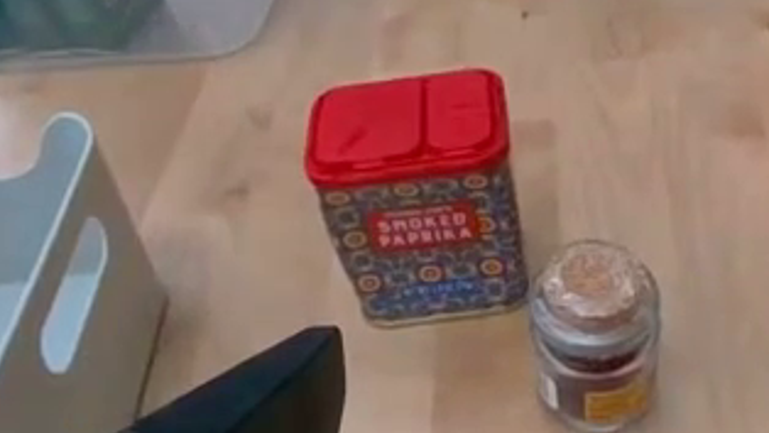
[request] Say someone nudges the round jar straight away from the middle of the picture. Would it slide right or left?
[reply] right
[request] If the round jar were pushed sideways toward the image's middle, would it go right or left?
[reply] left
